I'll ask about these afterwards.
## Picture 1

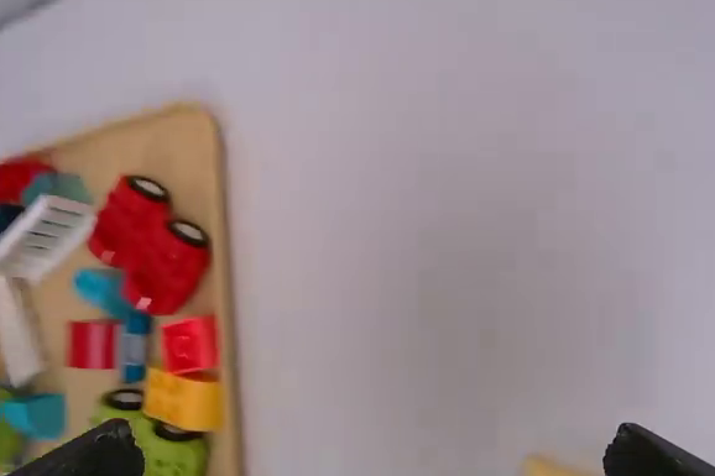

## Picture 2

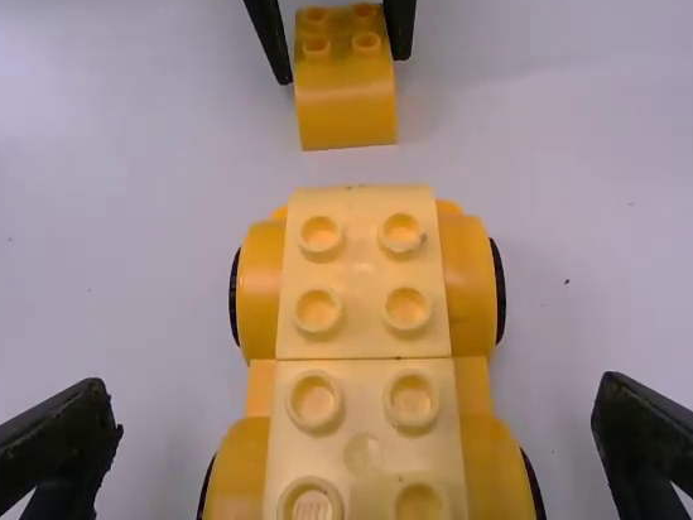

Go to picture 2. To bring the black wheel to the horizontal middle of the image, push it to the left.
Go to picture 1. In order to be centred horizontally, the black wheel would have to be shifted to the right.
